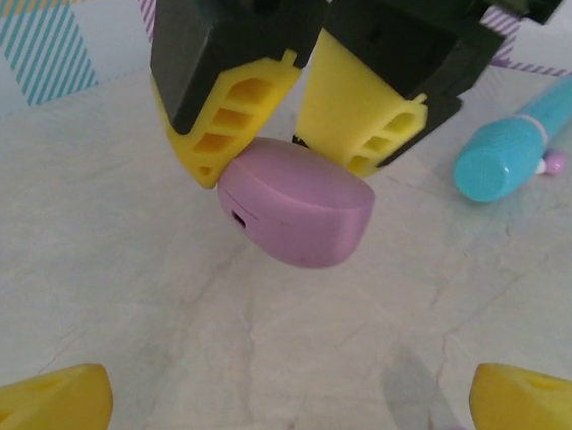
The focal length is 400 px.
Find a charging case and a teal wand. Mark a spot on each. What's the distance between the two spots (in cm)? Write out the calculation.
Charging case: at (295, 206), depth ≈ 11.2 cm
Teal wand: at (517, 143), depth ≈ 24.0 cm
Offset in the image plane ≈ 14.5 cm
Depth offset = 24.0 − 11.2 = 12.8 cm
Straight-line distance = √(offset in the image plane² + depth offset²) = √(14.5² + 12.8²) = 19.3 cm
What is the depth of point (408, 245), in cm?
23.5
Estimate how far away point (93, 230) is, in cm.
25.6
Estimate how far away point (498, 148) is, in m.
0.235
